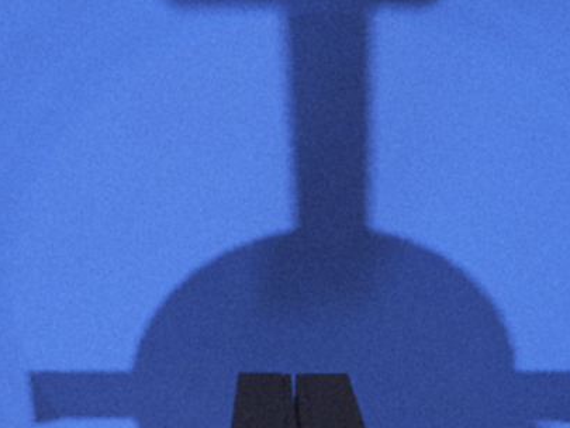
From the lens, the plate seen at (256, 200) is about 0.122 m away.
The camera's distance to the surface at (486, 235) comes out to 0.128 m.
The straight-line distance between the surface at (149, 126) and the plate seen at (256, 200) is 0.024 m.
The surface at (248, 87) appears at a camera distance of 0.114 m.
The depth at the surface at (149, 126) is 0.115 m.
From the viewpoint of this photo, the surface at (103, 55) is 0.108 m away.
